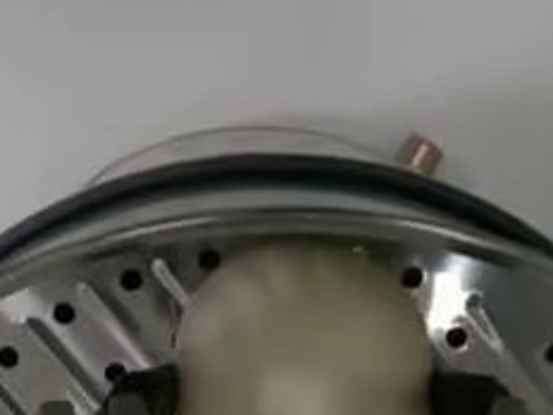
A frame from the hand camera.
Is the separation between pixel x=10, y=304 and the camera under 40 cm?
yes
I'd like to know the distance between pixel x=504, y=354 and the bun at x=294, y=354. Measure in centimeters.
7.6
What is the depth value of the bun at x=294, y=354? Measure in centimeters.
22.1
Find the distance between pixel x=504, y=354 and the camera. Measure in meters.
0.254
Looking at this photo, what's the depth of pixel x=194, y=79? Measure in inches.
14.6
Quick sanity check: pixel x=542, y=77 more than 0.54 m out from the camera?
no
